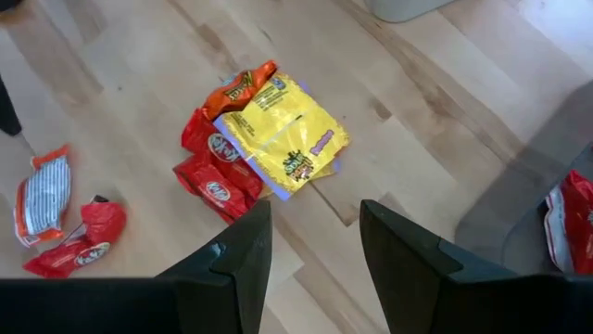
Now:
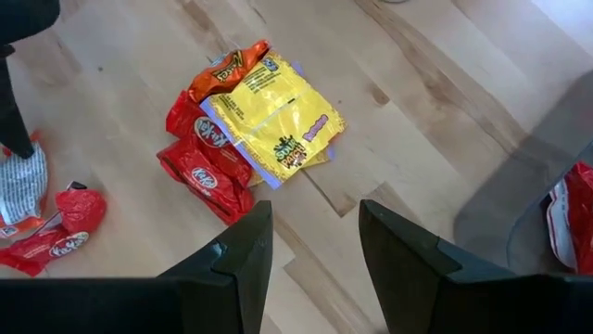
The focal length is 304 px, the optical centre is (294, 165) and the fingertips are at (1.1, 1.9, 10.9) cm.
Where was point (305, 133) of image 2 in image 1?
[312, 147]
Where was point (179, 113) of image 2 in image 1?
[193, 130]
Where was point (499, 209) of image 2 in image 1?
[498, 217]
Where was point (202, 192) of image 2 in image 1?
[216, 204]
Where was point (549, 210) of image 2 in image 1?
[547, 218]
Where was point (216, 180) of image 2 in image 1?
[229, 193]
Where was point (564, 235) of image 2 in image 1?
[562, 242]
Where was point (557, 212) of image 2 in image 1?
[554, 221]
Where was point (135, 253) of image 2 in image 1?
[154, 263]
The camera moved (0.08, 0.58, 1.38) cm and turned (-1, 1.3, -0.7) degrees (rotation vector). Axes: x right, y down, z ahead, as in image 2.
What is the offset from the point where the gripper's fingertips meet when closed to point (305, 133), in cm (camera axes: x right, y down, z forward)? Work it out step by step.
In image 1: (312, 147)
Lens distortion: small
Without the rotation = (312, 147) rotated by (1, -1.3, 0.7) degrees = (305, 142)
Parallax in y = 142 - 133 = 9 px, too small to triangulate
Estimated depth: about 22.0 cm
Right of the camera = (x - centre x) * depth / focal length = (305 - 294) * 22.0 / 304 = 0.8 cm
Down from the camera = (y - centre y) * depth / focal length = (133 - 165) * 22.0 / 304 = -2.3 cm
Offset = (right, down, depth) - fingertips = (0.8, -2.3, 22.0) - (1.1, 1.9, 10.9) = (-0.3, -4.2, 11.1) cm
Between the fingers? no
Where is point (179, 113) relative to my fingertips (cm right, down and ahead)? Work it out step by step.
In image 1: (193, 130)
Lens distortion: small
Without the rotation = (193, 130) rotated by (1, -1.3, 0.7) degrees = (186, 123)
Parallax in y = 123 - 113 = 10 px
Pixels from centre = 123 - 165 = -42 px
Depth = (focal length * move down - pixels from centre * move ahead) / parallax = (304 * 0.58 - (-42) * 1.38) / 10 = (176.32 - (-57.96)) / 10 = 234.28 / 10 = 23.4 cm
Right of the camera = (x - centre x) * depth / focal length = (179 - 294) * 23.4 / 304 = -8.9 cm
Down from the camera = (y - centre y) * depth / focal length = (113 - 165) * 23.4 / 304 = -4.0 cm
Offset = (right, down, depth) - fingertips = (-8.9, -4.0, 23.4) - (1.1, 1.9, 10.9) = (-10.0, -5.9, 12.5) cm
Between the fingers? no
